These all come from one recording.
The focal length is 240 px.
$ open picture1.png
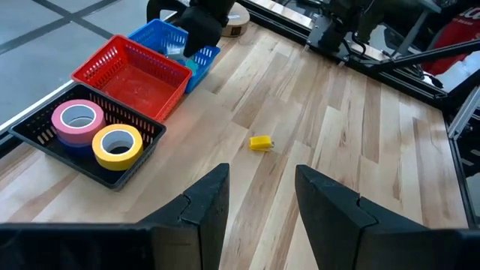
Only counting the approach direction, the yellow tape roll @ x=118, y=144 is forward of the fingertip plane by 22 cm.
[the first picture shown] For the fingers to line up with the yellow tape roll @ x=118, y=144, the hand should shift 18 cm to the left.
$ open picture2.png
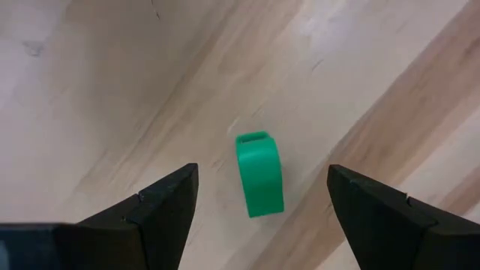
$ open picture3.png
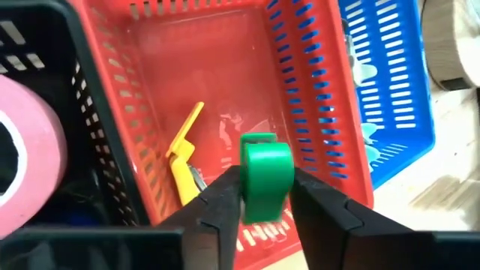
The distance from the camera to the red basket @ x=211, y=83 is 16 cm.
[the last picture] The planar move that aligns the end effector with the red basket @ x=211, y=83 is 3 cm to the left and 3 cm up.
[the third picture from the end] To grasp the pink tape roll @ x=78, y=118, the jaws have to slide left.
